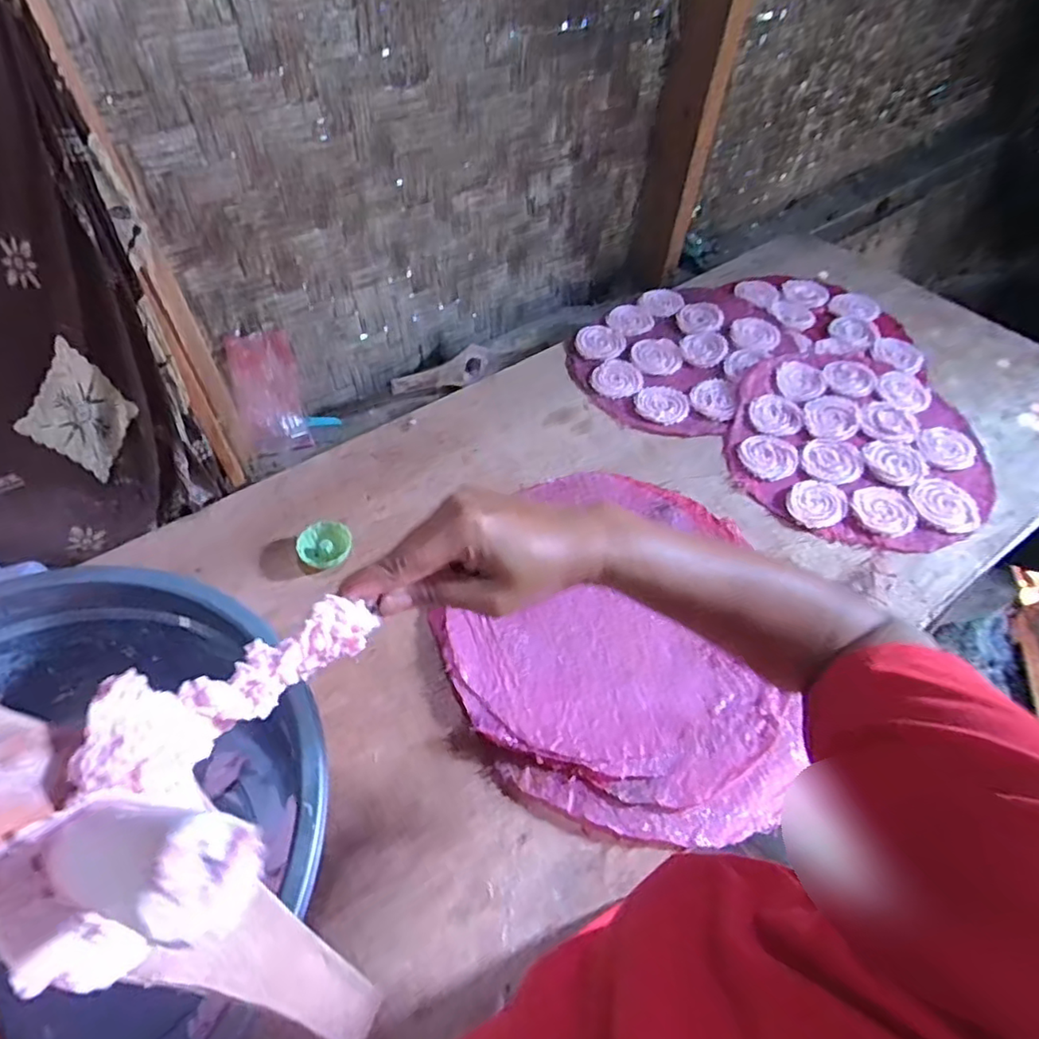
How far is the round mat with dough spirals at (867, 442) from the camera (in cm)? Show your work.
Endpoints: (730, 423), (995, 497)
Real span ≈ 37.7 cm
Span in pixels = √((995 − 730)² + (497 − 423)²) = 275 px
Focal length ≈ 610 px
Depth = focal length × real span / span in pixels = 610 × 37.7 / 275 = 83.6 cm
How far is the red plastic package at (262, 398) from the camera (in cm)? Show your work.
Endpoints: (254, 332), (279, 452)
Real span ≈ 18.1 cm
Span in pixels = √((279 − 254)² + (452 − 332)²) = 123 px
Depth = focal length × real span / span in pixels = 610 × 18.1 / 123 = 89.8 cm
